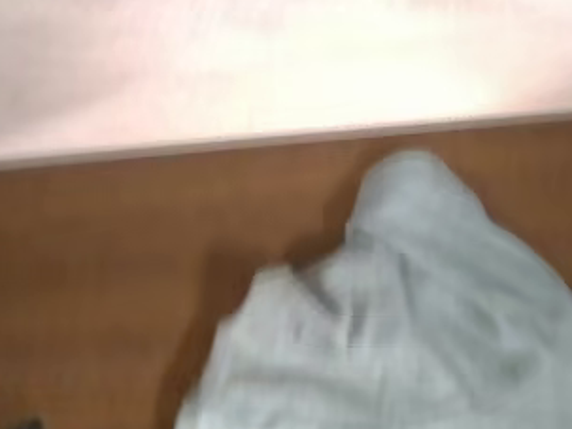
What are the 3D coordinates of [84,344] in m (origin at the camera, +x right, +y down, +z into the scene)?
(-0.104, 0.068, 0.331)

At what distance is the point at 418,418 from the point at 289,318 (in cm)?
8.6

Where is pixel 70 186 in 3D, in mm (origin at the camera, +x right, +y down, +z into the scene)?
(-119, -16, 360)

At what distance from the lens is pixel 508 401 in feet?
1.030

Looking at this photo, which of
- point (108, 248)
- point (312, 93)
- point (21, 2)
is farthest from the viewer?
point (108, 248)

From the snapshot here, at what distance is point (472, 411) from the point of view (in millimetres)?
313

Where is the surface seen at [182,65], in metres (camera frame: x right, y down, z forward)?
(-0.046, -0.068, 0.288)

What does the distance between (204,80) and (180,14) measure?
5.1cm

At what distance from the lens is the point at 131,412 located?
0.319m

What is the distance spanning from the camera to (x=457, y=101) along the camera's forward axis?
34.4cm

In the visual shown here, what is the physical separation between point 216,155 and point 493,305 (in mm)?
180

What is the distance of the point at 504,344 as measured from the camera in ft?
1.061

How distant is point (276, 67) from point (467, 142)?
13.4 centimetres

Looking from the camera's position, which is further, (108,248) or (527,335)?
(108,248)

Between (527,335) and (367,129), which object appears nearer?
(527,335)

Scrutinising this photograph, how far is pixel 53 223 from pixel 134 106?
85 mm

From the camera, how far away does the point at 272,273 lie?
34.0cm

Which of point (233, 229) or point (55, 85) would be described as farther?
point (233, 229)

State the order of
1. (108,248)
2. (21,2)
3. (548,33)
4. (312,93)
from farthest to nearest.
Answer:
1. (108,248)
2. (312,93)
3. (548,33)
4. (21,2)

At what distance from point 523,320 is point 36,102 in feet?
0.902

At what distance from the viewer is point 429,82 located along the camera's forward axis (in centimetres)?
32.0

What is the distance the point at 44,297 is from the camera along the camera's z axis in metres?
0.340

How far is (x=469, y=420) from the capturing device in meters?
0.311
